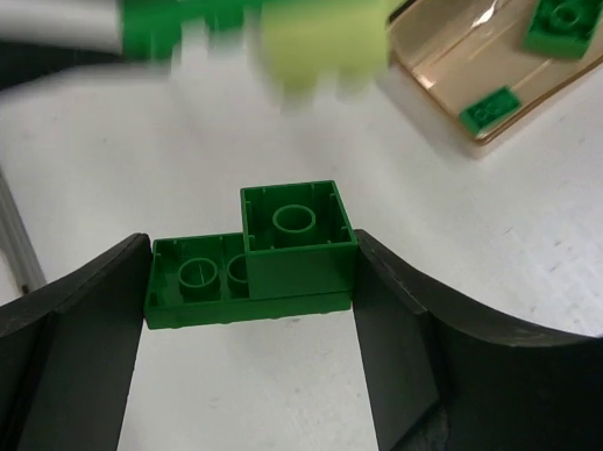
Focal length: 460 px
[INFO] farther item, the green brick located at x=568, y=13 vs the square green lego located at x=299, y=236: green brick
